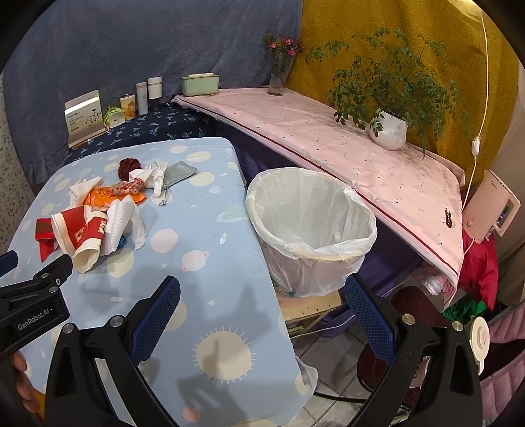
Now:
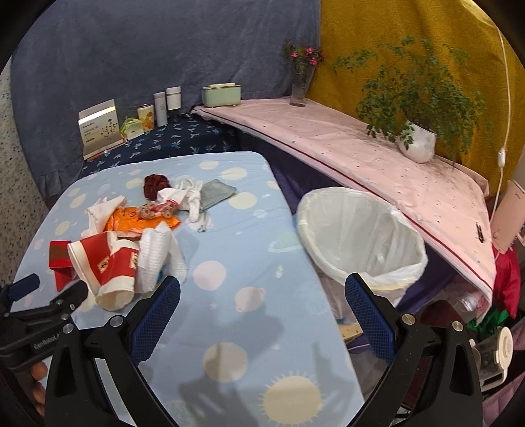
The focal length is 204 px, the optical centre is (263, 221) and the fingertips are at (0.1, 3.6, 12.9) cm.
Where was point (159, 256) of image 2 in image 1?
[121, 221]
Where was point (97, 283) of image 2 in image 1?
[73, 248]
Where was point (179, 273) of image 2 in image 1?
[139, 238]
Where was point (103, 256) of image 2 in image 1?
[79, 226]
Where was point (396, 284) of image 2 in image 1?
[337, 256]
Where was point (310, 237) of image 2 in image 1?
[255, 209]
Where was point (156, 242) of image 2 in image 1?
[119, 209]
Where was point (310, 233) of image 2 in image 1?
[257, 206]
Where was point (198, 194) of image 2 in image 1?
[162, 173]
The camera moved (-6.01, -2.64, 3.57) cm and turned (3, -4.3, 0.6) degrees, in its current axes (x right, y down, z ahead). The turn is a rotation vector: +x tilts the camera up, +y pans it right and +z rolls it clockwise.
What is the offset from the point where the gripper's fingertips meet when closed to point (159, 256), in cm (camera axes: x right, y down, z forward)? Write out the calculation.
Same point in image 1: (121, 221)
Lens distortion: too large to triangulate
Depth: about 21.3 cm
Right of the camera: about -12.2 cm
Down from the camera: about 4.1 cm
Offset = (right, down, depth) - fingertips = (-12.2, 4.1, 21.3) - (0.1, 3.6, 12.9) = (-12.3, 0.5, 8.4) cm
Would the fingertips close on that exact spot? no
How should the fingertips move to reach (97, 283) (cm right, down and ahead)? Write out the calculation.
Same point in image 1: (73, 248)
Lens distortion: too large to triangulate
Depth: about 21.0 cm
Right of the camera: about -24.0 cm
Down from the camera: about 9.0 cm
Offset = (right, down, depth) - fingertips = (-24.0, 9.0, 21.0) - (0.1, 3.6, 12.9) = (-24.1, 5.4, 8.1) cm
Would the fingertips close on that exact spot? no
